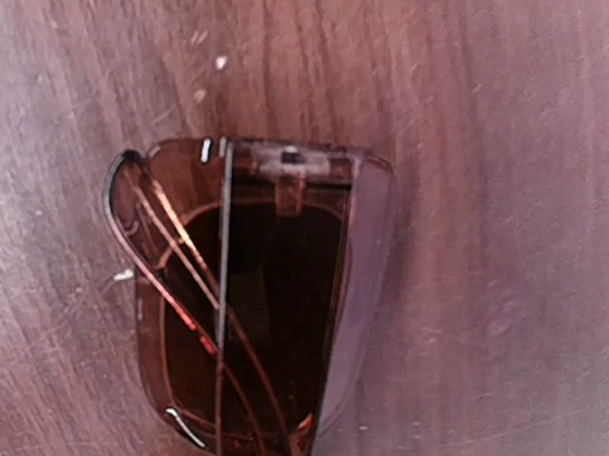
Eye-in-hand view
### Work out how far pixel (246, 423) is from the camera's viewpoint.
About 85 millimeters from the camera.

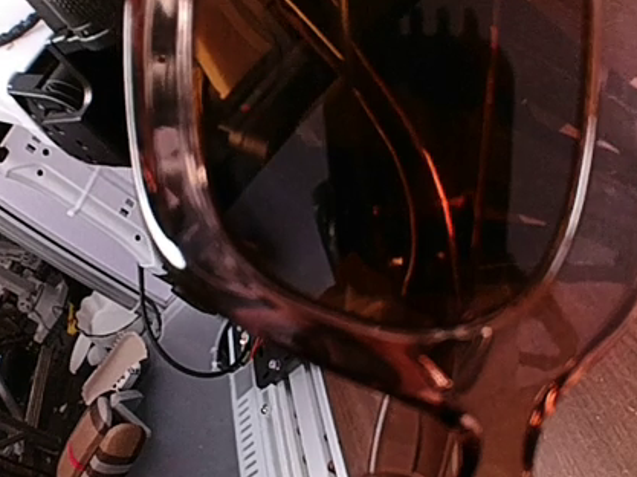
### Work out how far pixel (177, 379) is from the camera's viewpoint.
About 675 millimeters from the camera.

